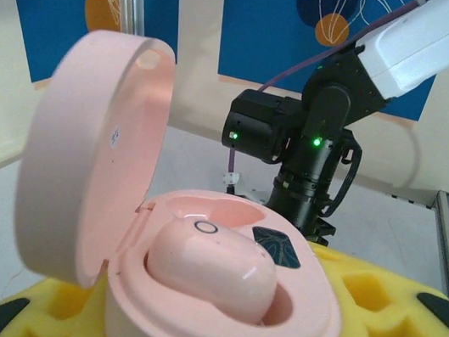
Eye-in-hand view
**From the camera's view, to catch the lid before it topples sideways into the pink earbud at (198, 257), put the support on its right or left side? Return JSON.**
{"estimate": "right"}

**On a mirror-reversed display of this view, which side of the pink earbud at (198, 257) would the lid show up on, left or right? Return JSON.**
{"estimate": "right"}

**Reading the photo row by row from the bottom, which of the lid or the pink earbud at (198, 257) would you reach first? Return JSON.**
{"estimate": "the pink earbud"}

